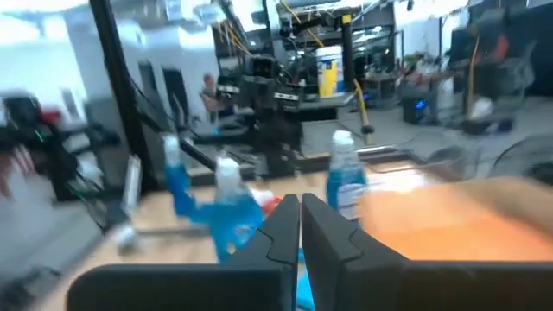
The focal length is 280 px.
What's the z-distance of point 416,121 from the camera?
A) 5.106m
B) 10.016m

A) 5.106m

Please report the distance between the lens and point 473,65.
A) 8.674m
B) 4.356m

B) 4.356m

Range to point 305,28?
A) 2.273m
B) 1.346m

B) 1.346m

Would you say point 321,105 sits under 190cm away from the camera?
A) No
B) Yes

B) Yes

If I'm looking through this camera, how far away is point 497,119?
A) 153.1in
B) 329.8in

A) 153.1in

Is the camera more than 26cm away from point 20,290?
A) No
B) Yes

B) Yes

